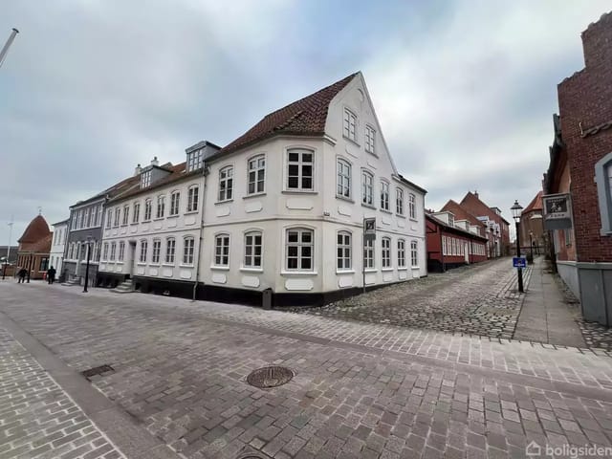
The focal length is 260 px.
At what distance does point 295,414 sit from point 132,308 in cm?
1040

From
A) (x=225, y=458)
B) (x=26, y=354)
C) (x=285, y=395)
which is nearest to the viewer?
(x=225, y=458)

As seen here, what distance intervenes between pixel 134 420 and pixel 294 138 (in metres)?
10.3

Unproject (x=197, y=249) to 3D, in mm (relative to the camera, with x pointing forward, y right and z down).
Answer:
(14078, -5789, 1046)

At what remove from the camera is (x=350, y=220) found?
12.4 metres

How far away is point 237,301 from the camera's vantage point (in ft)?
38.0

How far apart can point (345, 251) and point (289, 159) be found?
4.82 m

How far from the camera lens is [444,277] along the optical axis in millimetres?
18375

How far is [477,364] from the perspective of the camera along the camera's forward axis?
4531 mm

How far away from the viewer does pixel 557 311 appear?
8070mm

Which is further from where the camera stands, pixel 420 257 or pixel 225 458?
pixel 420 257

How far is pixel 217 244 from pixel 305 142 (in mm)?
6593

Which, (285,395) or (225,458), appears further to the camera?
(285,395)

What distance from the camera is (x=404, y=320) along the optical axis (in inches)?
299

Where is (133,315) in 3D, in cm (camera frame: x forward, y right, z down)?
(938, -613, 304)

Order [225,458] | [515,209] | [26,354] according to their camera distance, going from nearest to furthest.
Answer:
[225,458] < [26,354] < [515,209]

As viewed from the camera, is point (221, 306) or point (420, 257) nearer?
point (221, 306)

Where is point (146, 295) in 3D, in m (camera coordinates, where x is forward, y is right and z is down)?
(15.93, -9.61, 3.95)

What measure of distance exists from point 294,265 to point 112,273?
18.2 meters

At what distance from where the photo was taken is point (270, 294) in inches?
404

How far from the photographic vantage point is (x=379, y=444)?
2.64 metres

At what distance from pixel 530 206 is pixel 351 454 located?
219 ft

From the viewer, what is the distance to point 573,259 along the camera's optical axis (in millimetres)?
10594
